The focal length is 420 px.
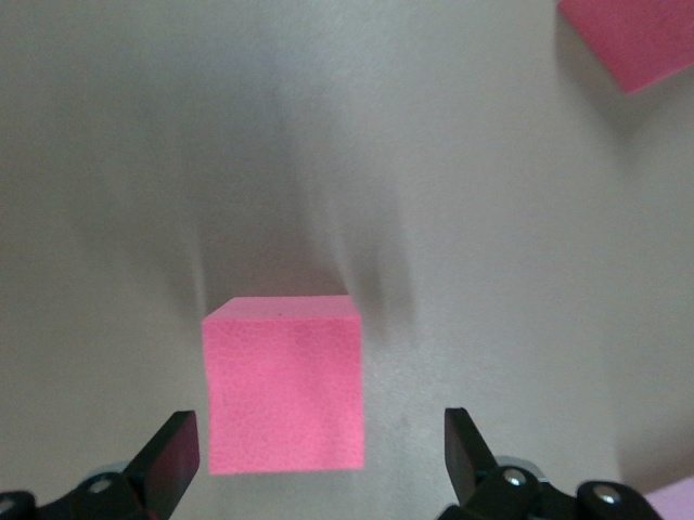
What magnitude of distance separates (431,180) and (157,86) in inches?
5.65

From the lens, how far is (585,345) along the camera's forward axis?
22.7cm

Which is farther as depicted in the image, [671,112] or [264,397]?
[671,112]

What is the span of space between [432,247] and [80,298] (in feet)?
0.585

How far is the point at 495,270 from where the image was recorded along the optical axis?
221 millimetres

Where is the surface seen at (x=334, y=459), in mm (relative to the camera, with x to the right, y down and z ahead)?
(-6, 76, 161)

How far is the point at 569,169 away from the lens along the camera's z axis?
0.726ft

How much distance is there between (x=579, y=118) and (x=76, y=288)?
272 millimetres

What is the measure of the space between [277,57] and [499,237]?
0.146 m

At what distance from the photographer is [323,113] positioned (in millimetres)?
211

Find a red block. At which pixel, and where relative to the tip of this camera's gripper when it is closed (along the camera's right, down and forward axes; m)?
(284, 384), offset (-0.013, -0.014, -0.006)

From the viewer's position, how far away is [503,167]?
0.219 metres

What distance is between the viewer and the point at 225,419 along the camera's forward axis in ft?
0.514

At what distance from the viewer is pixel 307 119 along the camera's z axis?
8.28 inches

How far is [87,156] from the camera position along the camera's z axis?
0.203 metres

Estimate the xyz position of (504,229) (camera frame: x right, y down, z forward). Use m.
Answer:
(0.082, -0.017, 0.220)

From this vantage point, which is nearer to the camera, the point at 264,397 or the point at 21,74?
the point at 264,397

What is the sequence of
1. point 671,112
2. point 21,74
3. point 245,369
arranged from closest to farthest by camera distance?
point 245,369, point 21,74, point 671,112
